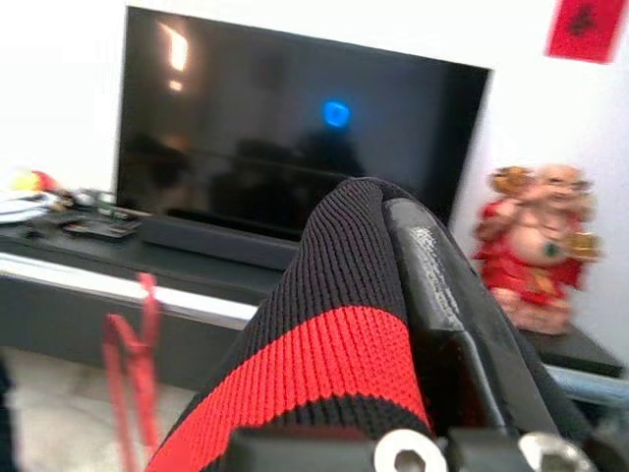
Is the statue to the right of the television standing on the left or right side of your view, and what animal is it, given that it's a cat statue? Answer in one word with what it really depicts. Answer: Buddha
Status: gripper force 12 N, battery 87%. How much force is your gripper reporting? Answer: 12 N
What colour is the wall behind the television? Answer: White
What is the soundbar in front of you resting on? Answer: A long, dark TV cabinet
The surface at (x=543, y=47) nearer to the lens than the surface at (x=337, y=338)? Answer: No
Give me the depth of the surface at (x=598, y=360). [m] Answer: 0.93 m
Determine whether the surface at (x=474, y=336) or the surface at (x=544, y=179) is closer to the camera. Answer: The surface at (x=474, y=336)
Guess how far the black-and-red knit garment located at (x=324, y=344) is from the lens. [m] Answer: 0.08 m
